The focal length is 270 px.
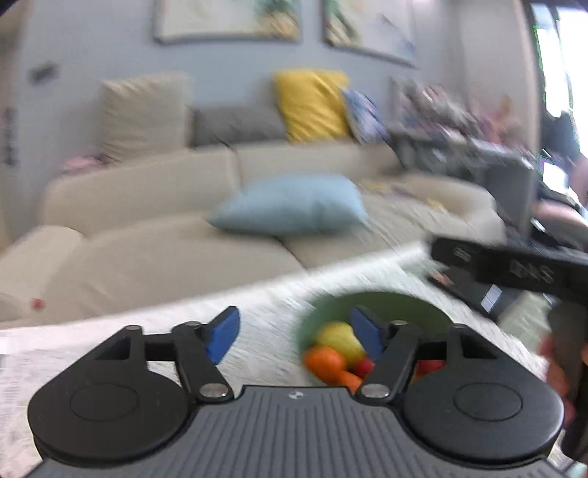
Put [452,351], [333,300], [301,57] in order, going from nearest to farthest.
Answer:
1. [452,351]
2. [333,300]
3. [301,57]

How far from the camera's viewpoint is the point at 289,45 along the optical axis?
1259 mm

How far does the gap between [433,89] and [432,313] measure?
196.5cm

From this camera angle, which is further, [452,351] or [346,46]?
[346,46]

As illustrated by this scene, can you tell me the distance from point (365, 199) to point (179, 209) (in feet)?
2.56

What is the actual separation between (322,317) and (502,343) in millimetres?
298

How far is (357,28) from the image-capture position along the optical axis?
1334 millimetres

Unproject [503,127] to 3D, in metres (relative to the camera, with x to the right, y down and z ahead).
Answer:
(1.706, -0.976, 1.608)

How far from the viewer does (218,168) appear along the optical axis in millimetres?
1167

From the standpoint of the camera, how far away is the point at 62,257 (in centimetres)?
68.6

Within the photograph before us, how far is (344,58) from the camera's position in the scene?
1407 millimetres

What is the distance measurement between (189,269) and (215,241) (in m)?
0.15

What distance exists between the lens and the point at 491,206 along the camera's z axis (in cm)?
106.2

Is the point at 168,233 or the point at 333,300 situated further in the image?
the point at 168,233

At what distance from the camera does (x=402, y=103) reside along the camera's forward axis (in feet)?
5.29

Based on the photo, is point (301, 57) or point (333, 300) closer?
point (333, 300)

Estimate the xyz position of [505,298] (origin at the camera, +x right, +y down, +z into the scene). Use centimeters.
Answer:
(40.3, 10.0, 40.6)

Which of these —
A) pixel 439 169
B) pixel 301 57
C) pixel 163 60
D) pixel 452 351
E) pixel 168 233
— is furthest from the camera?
pixel 439 169

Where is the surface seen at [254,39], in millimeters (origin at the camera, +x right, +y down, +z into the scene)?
(-222, -1123, 1172)

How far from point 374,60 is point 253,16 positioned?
0.85 m

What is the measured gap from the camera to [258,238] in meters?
0.77

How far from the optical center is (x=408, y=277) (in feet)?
1.78

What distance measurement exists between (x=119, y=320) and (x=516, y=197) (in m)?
2.57
